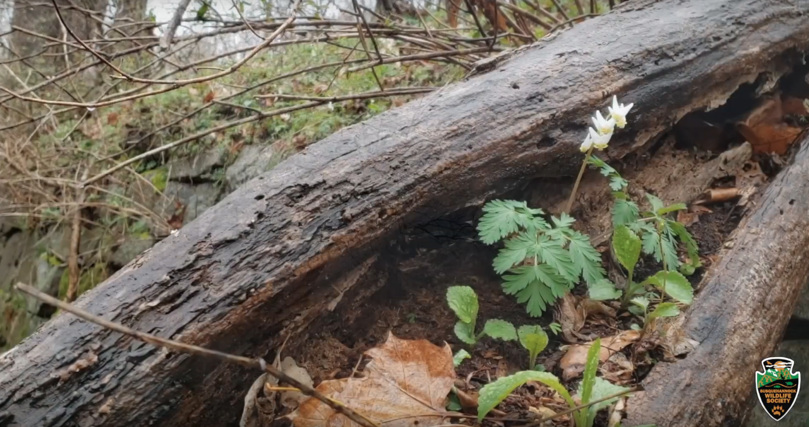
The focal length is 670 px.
> How wide does the dissected green foliage seen at <537, 253> measure in metres?
The true width of the dissected green foliage seen at <537, 253> is 0.097 metres.
> How far away from the viewer does the thin twig seen at <74, 244> sit in metres?
The z-distance from the camera to the thin twig seen at <74, 244> is 1.445 metres.
> Looking at this photo, what's the depth of the dead curled leaf seen at <581, 349> in metres?
The camera is separated from the dead curled leaf seen at <581, 349> by 0.654 metres.
